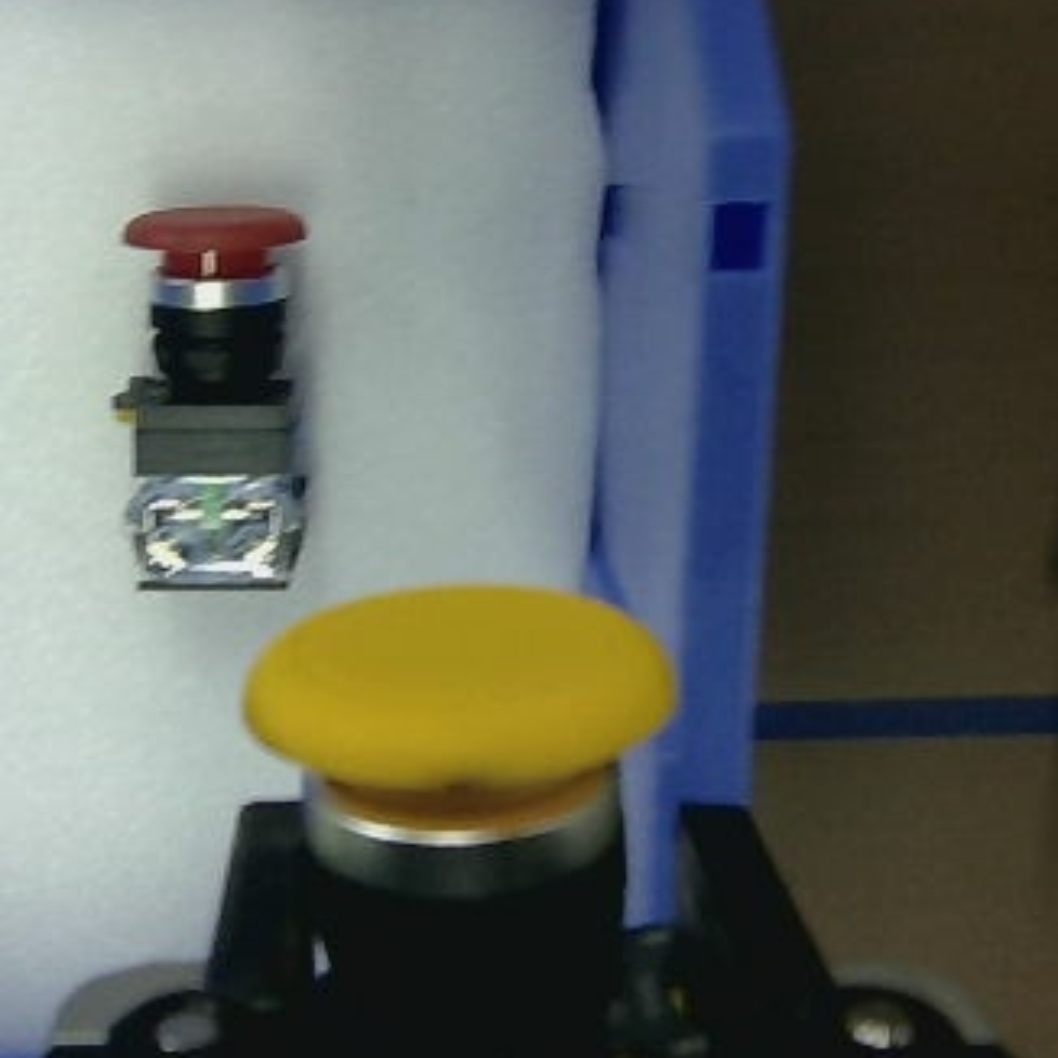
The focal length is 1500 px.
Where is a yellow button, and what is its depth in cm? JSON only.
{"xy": [430, 686], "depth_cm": 15.8}
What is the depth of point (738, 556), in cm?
23.7
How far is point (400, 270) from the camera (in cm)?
32.4
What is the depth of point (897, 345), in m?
0.360
